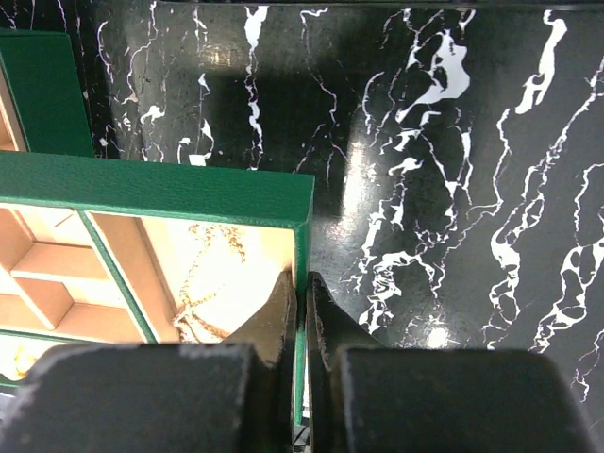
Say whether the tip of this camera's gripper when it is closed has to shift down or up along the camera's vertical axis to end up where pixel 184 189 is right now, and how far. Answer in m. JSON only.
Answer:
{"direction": "up", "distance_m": 0.032}

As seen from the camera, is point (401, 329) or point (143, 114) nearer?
point (143, 114)

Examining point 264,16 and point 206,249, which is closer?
point 206,249

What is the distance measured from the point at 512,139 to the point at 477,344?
0.181m

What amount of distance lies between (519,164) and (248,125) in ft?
0.619

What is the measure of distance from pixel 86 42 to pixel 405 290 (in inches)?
12.03

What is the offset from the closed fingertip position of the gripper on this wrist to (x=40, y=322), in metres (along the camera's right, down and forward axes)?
(-0.124, 0.024, 0.023)

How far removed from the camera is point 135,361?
0.033 meters

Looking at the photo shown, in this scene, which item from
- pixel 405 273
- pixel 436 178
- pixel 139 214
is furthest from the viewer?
pixel 405 273

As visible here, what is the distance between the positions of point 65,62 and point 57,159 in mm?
187

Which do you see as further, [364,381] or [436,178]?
[436,178]

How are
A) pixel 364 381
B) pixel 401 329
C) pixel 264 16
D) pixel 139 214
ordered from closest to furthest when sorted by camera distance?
pixel 364 381 < pixel 139 214 < pixel 264 16 < pixel 401 329

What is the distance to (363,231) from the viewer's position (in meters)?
0.291

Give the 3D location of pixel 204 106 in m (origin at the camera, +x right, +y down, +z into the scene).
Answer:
(-0.073, -0.090, 0.266)

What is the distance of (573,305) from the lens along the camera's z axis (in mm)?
288

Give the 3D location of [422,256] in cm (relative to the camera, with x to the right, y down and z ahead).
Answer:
(9.2, 2.0, 29.2)

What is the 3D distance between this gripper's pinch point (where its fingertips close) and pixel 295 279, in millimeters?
27

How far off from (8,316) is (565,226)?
340 mm

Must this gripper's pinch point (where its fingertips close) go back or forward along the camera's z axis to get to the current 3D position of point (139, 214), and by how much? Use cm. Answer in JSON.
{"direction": "back", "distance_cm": 4.4}

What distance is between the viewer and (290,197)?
10.9 cm

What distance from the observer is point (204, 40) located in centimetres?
24.5

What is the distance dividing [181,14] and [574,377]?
425mm

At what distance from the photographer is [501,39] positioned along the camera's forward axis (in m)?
0.215

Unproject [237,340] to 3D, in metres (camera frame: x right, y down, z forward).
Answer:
(-0.015, 0.024, 0.080)

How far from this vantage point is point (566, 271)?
275 millimetres

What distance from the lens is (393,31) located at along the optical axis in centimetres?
22.3

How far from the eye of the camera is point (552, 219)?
0.850 feet
